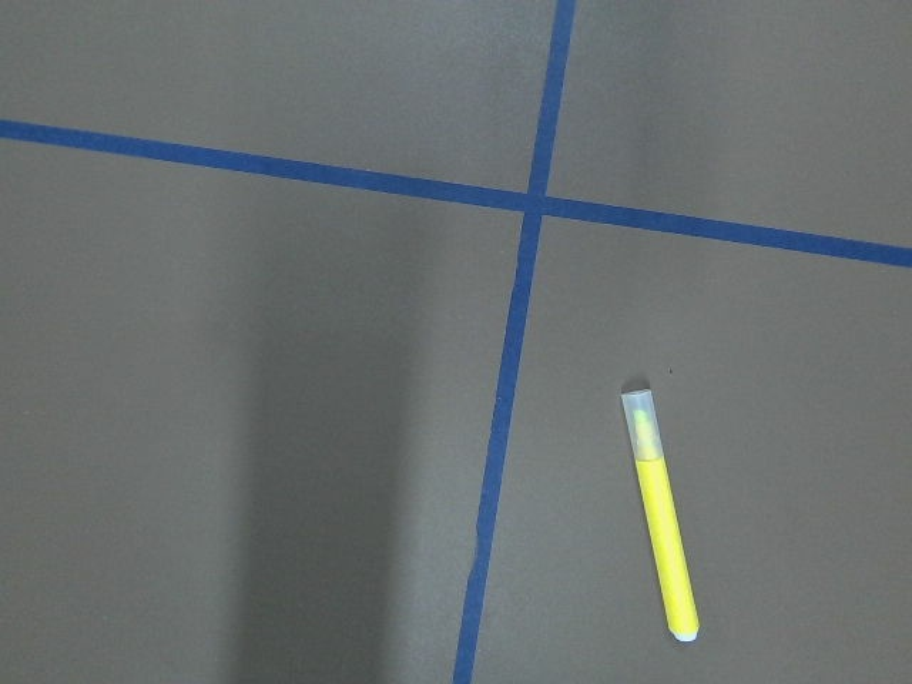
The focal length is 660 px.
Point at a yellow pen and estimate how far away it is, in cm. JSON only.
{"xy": [637, 402], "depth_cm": 34.9}
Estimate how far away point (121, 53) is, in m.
0.362
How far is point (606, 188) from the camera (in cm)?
35.4
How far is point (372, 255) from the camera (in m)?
0.360
